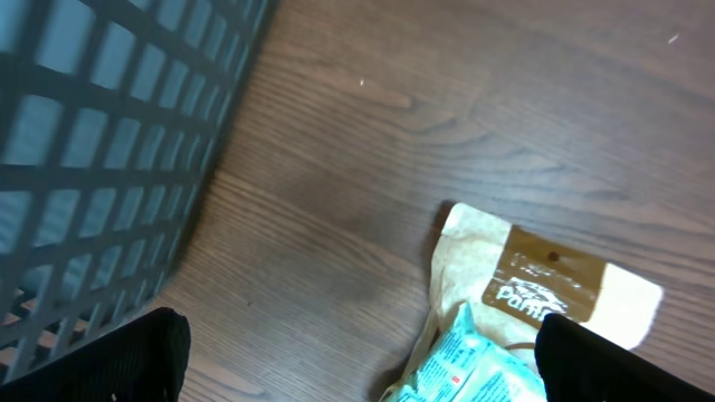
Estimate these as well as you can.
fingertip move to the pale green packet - right: 7.7 cm, down: 14.0 cm, forward: 9.9 cm
